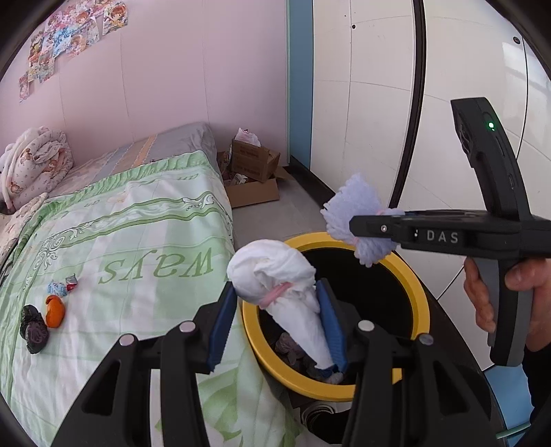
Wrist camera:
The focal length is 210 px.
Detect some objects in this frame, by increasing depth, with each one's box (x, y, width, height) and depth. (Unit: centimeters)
black yellow-rimmed bucket: [242, 232, 188, 170], 33.3 cm
cardboard box: [230, 140, 50, 43], 133.5 cm
cardboard box: [225, 167, 67, 41], 141.6 cm

